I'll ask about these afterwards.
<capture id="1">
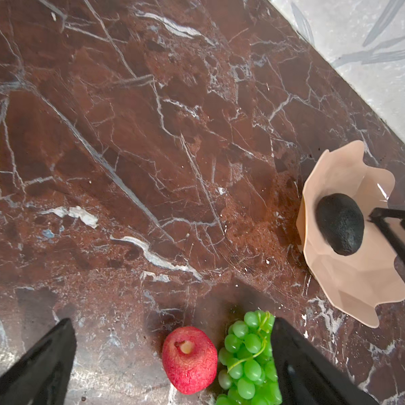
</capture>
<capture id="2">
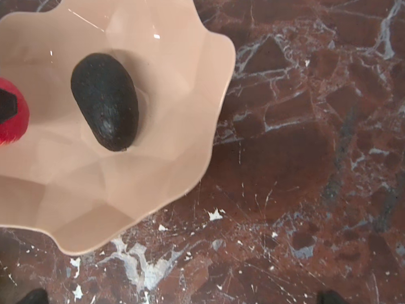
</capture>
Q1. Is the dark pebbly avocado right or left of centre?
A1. Left

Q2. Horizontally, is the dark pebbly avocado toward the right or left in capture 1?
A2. Right

